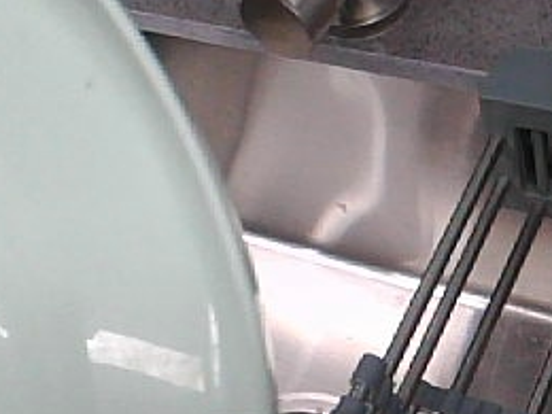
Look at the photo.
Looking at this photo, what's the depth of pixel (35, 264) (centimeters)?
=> 15.9 cm
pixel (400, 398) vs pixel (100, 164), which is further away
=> pixel (400, 398)
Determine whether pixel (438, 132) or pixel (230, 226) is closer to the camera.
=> pixel (230, 226)
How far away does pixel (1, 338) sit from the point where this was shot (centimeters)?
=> 16.0 cm
